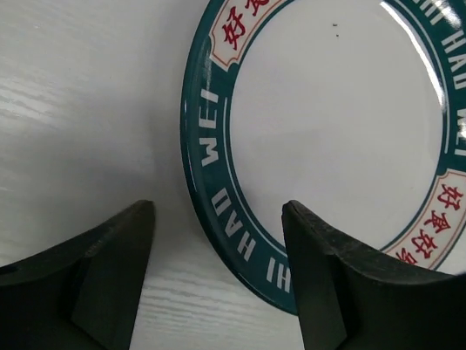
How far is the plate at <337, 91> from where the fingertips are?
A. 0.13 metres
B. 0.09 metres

B

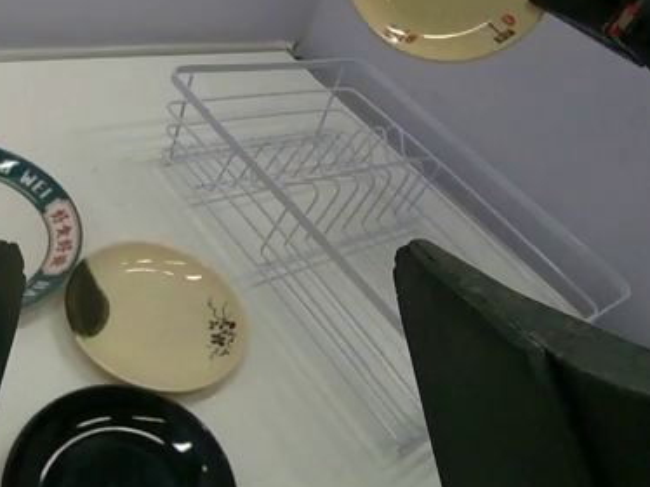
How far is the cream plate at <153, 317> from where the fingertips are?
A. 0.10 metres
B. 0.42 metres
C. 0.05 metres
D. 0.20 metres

B

